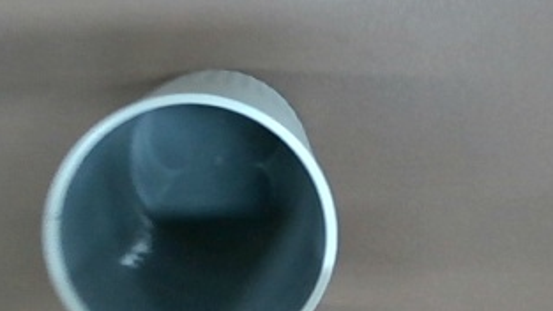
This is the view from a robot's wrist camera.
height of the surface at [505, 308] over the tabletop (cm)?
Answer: 0.0 centimeters.
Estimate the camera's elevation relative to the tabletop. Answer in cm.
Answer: 26.9 centimeters.
